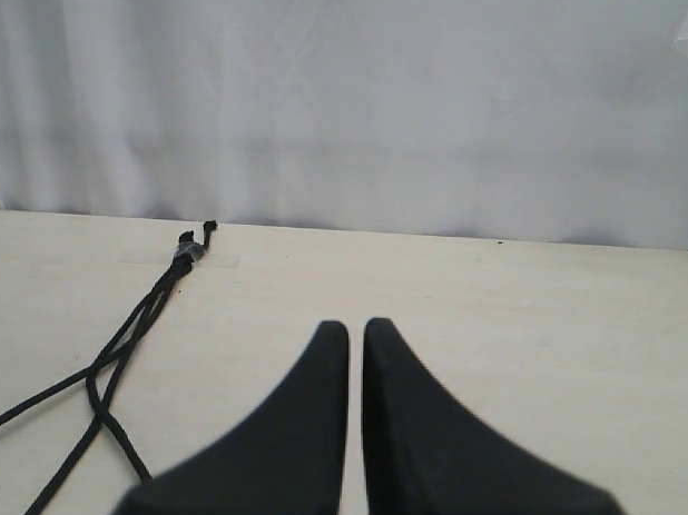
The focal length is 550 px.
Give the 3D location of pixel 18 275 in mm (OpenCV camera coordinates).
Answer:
(-361, 19, 612)

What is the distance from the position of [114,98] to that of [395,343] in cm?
69.1

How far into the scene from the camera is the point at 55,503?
0.355m

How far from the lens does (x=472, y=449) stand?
68 mm

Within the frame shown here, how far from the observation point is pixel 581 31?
596 millimetres

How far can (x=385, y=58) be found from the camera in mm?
631

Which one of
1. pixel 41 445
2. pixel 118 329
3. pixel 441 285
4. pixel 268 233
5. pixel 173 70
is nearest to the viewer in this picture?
pixel 41 445

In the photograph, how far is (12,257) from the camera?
0.650 metres

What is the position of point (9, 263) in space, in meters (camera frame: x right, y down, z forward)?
(-0.387, 0.006, 0.638)

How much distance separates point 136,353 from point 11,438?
0.382ft

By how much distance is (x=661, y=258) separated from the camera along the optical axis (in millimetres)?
698

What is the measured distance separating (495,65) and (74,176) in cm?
56.7

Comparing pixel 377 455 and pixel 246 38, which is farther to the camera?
pixel 246 38

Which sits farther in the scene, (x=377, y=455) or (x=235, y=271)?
(x=235, y=271)

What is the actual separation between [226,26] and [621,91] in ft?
1.509

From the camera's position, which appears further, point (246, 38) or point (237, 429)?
point (246, 38)

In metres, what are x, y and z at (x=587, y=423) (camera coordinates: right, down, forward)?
(0.186, 0.127, 0.433)

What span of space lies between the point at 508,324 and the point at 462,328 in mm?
48

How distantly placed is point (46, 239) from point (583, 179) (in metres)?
0.678

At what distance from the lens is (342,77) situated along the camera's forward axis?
2.127 ft

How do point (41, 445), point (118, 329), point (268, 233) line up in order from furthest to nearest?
point (268, 233), point (118, 329), point (41, 445)

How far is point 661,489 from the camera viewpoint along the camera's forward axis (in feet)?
1.240

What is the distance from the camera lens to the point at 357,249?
69.7cm
